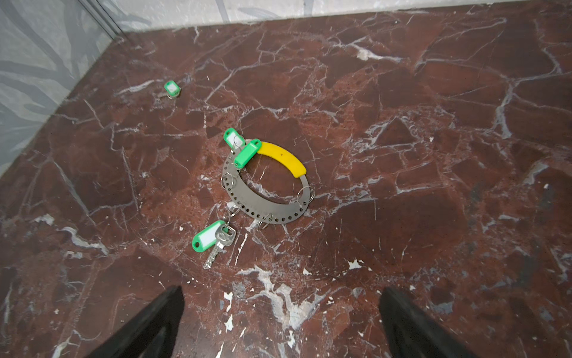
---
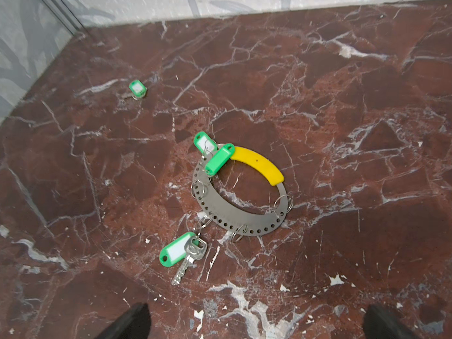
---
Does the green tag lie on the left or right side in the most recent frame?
Left
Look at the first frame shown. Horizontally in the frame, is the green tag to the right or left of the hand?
Left
